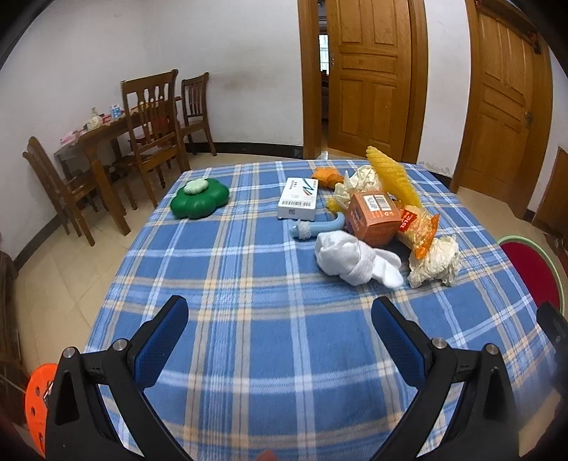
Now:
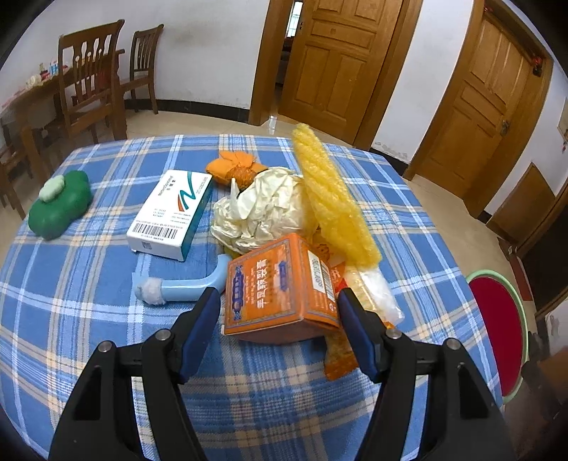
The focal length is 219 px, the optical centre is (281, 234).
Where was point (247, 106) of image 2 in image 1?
[301, 143]
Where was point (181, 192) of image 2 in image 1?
[303, 187]
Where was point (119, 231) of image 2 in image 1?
[262, 211]
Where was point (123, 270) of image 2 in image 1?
[273, 228]
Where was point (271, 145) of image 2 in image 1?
[344, 165]
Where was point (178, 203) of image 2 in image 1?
[304, 192]
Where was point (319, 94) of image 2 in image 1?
[362, 124]
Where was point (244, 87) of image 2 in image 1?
[295, 125]
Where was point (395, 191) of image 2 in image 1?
[430, 185]
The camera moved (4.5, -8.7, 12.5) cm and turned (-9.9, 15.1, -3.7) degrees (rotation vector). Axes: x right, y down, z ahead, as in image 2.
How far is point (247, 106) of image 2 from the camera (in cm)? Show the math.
Match in image 1: (301, 143)
Lens distortion: too large to triangulate
Depth by eye ≈ 153.6 cm
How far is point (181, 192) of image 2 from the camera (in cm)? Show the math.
Match in image 1: (303, 187)
Lens distortion: too large to triangulate
Depth by eye ≈ 17.5 cm
